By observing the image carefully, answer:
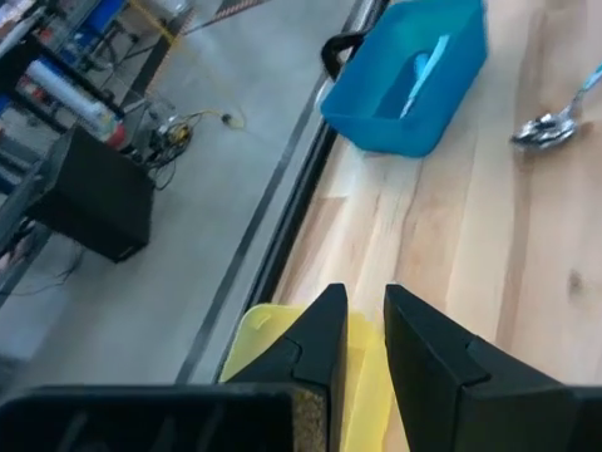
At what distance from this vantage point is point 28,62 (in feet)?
8.808

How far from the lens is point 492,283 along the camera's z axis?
311 mm

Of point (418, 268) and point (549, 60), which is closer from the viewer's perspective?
point (418, 268)

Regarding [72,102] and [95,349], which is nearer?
[95,349]

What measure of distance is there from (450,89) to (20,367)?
9.332 feet

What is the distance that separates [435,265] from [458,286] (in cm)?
3.0

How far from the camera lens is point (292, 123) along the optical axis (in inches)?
86.02

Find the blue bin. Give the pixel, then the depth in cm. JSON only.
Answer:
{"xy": [408, 69], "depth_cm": 50.7}

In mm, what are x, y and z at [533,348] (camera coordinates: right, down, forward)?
(162, 85, 271)

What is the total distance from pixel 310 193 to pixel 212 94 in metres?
2.693

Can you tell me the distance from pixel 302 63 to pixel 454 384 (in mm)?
2610

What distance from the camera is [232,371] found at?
0.340 metres

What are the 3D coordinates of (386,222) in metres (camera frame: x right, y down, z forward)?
(0.086, -0.003, 0.402)

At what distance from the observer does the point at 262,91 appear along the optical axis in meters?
2.575

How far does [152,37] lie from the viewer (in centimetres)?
439.5

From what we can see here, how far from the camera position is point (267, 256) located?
1.480ft

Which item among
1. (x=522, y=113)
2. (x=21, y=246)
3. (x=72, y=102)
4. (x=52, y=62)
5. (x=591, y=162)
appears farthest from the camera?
(x=72, y=102)

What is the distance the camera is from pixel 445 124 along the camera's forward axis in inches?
16.41
